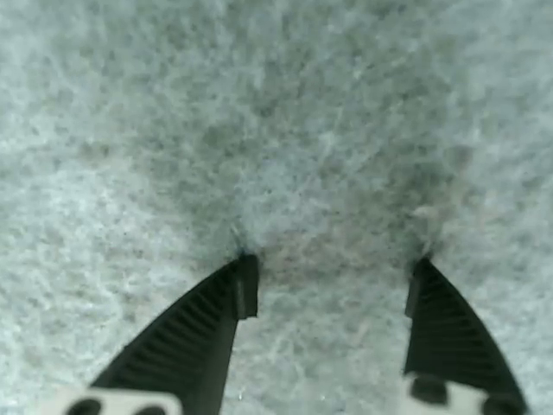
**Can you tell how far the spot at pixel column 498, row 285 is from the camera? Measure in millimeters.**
Approximately 135 mm

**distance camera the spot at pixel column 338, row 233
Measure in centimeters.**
Approximately 12 cm

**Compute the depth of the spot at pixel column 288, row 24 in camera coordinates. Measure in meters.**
Approximately 0.09 m

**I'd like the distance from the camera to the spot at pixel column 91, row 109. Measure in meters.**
Approximately 0.11 m

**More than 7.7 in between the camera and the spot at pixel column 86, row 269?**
Nope

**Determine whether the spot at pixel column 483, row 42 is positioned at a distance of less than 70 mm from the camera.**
Nope

